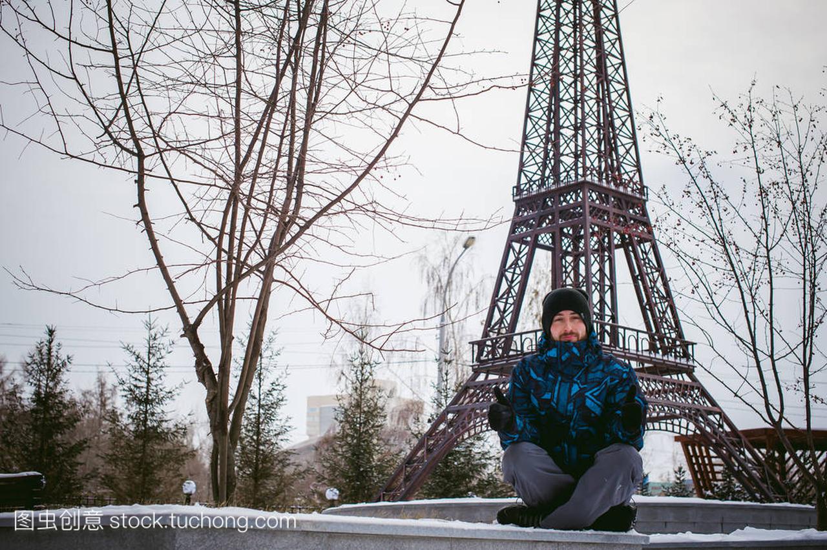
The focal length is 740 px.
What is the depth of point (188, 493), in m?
11.438
